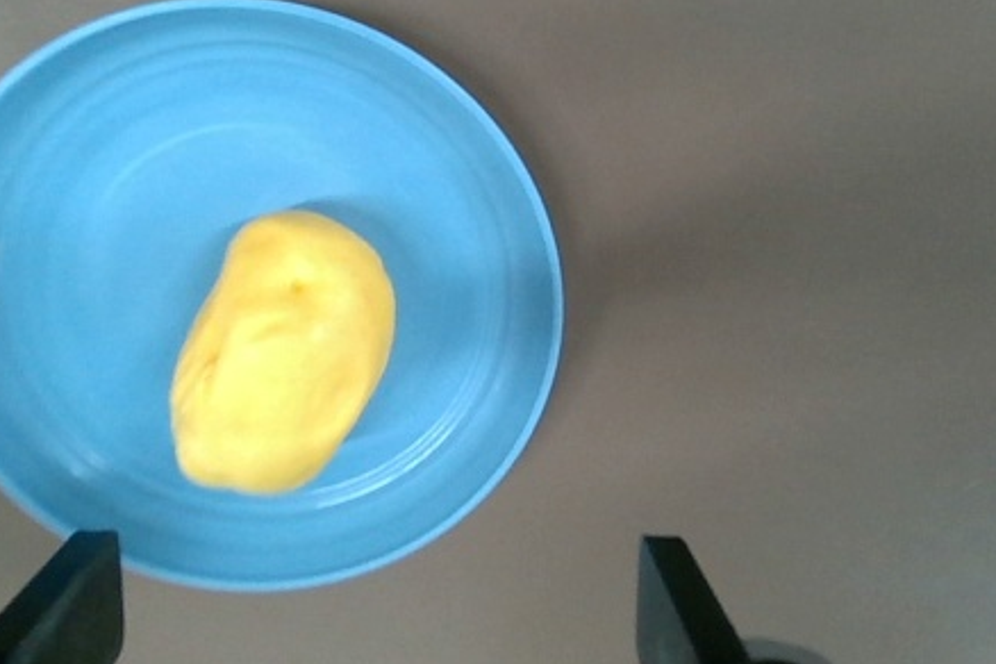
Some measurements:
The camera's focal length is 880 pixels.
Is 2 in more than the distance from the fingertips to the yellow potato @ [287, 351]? No.
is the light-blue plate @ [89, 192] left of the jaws Yes.
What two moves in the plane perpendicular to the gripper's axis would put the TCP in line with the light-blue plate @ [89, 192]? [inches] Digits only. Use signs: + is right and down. -4.0, -2.3
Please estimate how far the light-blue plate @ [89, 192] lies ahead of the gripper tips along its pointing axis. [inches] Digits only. 4.9
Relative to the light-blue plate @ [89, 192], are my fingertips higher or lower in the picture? Lower.
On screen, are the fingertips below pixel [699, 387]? Yes.
